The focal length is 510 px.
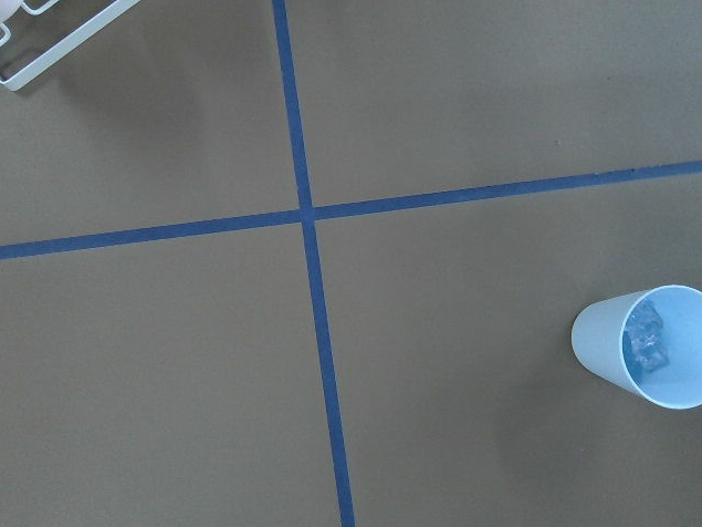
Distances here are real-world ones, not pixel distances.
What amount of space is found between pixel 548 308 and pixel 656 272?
9.4 cm

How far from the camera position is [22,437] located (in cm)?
36.8

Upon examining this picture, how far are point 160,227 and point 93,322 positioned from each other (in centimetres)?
8.5

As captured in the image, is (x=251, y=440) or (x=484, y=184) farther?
(x=484, y=184)

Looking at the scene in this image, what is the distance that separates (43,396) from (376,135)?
313mm

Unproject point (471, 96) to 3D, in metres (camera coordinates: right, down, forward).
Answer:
(0.095, -0.132, 0.408)

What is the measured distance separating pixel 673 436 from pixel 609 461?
56 mm

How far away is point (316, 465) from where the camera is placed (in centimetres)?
38.1

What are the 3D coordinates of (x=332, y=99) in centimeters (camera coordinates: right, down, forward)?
(-1.5, -12.7, 40.0)

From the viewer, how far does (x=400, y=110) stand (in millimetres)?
403

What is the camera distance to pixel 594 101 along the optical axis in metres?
0.415

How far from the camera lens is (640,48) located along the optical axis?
1.381ft

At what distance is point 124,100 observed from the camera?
0.389 metres

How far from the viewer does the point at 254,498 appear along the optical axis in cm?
37.7

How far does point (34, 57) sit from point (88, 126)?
0.066 metres

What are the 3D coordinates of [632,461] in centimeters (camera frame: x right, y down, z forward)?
(22.0, 15.4, 39.9)

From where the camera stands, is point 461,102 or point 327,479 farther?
point 461,102

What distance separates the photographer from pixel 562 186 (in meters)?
0.409

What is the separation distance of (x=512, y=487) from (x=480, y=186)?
233mm

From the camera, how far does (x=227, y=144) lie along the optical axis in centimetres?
39.2

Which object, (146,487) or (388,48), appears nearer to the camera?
(146,487)
